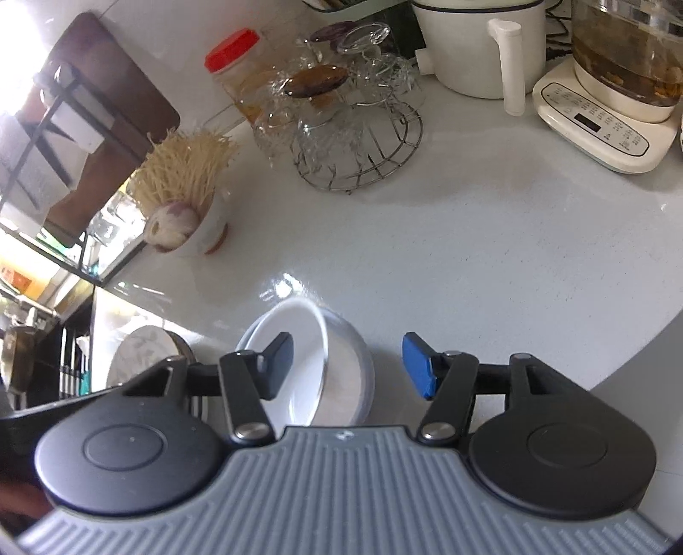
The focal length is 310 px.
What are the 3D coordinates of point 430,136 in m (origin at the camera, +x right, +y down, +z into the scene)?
(0.103, -0.151, 0.344)

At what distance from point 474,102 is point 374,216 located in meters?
0.211

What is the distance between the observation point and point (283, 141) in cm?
31.3

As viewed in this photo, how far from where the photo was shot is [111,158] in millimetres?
383

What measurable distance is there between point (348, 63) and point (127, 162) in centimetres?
39.7

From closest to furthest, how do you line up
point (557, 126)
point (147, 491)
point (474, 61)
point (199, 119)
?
1. point (147, 491)
2. point (557, 126)
3. point (474, 61)
4. point (199, 119)

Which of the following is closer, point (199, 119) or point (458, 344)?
point (458, 344)

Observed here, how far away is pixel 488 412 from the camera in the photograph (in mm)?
198

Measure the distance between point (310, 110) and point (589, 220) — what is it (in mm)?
288

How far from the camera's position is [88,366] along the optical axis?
0.434 metres

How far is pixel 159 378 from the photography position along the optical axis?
0.077 meters

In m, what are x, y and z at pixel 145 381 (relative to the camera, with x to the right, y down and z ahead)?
(-0.057, 0.034, 0.072)

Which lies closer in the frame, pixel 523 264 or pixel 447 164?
pixel 523 264

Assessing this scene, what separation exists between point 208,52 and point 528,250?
1.754ft

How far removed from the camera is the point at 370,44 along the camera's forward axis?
26.6cm

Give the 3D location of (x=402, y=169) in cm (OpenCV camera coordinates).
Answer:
(6.4, -10.5, 33.8)

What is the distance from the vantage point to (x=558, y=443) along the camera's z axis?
0.044 meters

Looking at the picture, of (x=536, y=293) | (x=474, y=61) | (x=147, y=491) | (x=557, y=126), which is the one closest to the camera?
(x=147, y=491)

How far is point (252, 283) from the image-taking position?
349 millimetres

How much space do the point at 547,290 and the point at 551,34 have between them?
0.480m

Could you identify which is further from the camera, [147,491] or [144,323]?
[144,323]

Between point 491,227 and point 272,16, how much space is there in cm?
45.6

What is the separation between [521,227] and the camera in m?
0.257
